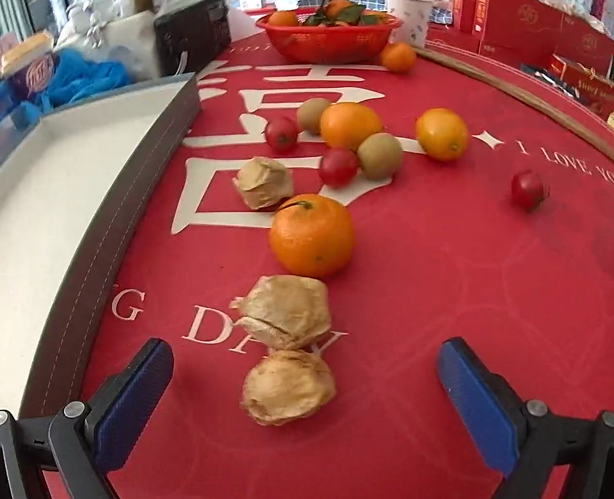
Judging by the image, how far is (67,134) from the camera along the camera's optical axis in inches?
9.57

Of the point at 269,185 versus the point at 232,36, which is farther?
the point at 232,36

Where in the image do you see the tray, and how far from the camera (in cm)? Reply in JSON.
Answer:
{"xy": [71, 234], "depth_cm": 15.1}

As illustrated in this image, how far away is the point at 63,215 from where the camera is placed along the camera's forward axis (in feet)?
0.533

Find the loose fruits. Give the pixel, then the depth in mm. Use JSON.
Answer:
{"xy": [312, 234], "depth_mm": 120}

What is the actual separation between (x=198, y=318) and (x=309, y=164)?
11.3 cm

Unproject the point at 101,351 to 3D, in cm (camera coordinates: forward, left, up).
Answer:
(11.0, 8.9, -4.4)

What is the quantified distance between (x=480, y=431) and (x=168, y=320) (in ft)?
0.399

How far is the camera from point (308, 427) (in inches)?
3.72

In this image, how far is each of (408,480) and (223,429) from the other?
0.066 metres

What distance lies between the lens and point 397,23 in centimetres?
28.0

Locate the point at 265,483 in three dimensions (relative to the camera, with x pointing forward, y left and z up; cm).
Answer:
(8.1, 1.3, -7.6)

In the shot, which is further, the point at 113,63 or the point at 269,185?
the point at 113,63

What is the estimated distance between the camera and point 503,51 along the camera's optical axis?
98.3cm

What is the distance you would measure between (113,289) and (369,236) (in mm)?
127

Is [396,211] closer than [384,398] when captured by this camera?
No

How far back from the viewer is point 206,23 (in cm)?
32.3

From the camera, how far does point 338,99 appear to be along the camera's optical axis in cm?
25.3

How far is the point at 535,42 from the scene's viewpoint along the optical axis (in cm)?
89.4
